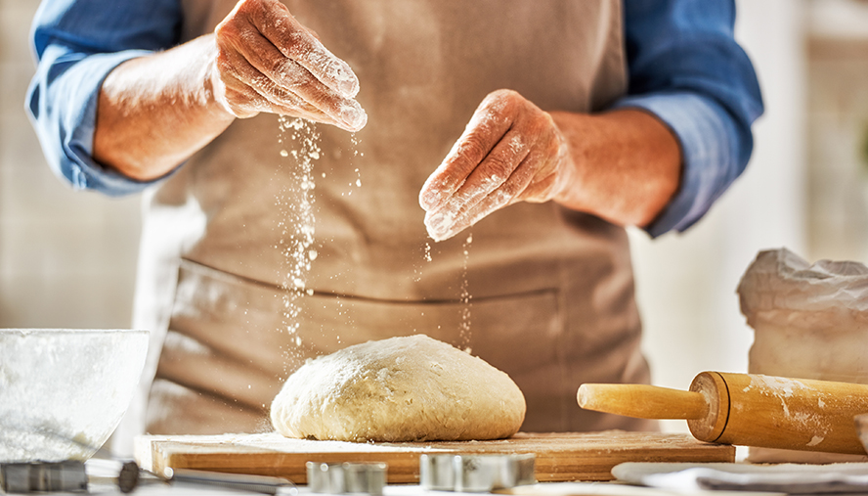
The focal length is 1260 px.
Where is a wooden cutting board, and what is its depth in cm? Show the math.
Position in the image: (405, 455)
Opposite edges: (136, 455), (732, 455)
Size in pixels = 732 - 136 = 596 px
True size ≈ 44.4 cm
Distance from the camera = focal length * true size / size in pixels = 1260 * 44.4 / 596 = 93.9 cm
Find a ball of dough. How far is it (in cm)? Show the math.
Position in the image: (398, 395)
Opposite edges: (277, 395), (523, 395)
Size in pixels = 523 - 277 = 246 px
True size ≈ 19.8 cm
Distance from the camera = focal length * true size / size in pixels = 1260 * 19.8 / 246 = 101.4 cm
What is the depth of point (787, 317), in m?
1.04
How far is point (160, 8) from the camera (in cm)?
125.0
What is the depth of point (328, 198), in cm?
113.5
